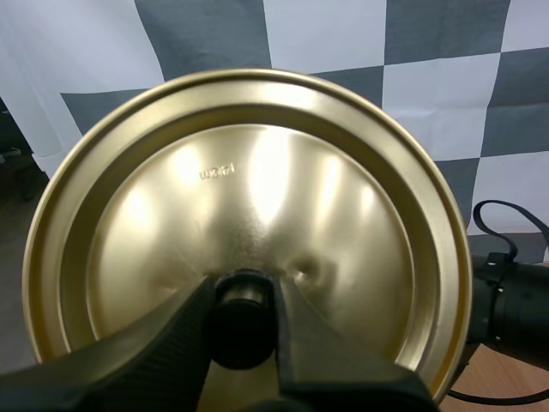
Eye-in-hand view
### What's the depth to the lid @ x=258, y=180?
146 mm

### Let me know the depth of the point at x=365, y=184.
151 mm

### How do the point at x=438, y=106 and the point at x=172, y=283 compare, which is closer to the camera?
the point at x=172, y=283

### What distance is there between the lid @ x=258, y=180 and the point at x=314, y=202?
26 mm

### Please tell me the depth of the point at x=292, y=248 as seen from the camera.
146 mm

